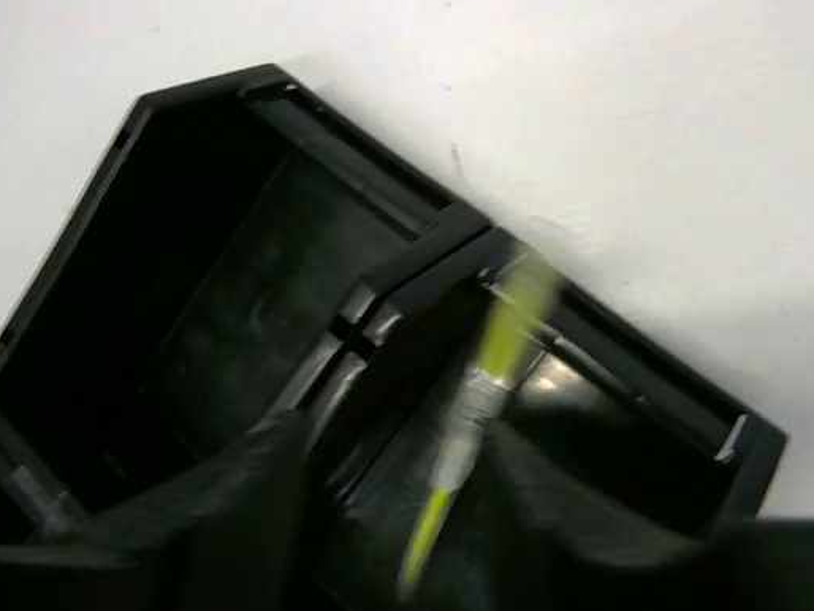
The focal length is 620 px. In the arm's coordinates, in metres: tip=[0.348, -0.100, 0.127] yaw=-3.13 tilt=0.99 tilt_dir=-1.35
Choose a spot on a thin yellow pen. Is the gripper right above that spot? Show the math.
Thin yellow pen: at (477, 402)
Spot straight below the gripper: (480, 422)
Offset right in the image: about 0.002 m
Offset up in the image: about 0.008 m
Image right, in the arm's axes = (cos(yaw), sin(yaw)) = (cos(-3.13), sin(-3.13)) = (-1.000, -0.012)
Image up, in the arm's axes = (-sin(yaw), cos(yaw)) = (0.012, -1.000)
Move = offset right * image right + offset up * image up = 0.002 * (-1.000, -0.012) + 0.008 * (0.012, -1.000) = (-0.002, -0.008) m
Target = tip + move = (0.348, -0.100) + (-0.002, -0.008) = (0.346, -0.108) m
Distance to move = sqrt((-0.002)^2 + (-0.008)^2) = 0.008 m
Lined up (within 0.02 m)? 0.008 < 0.02, so yes
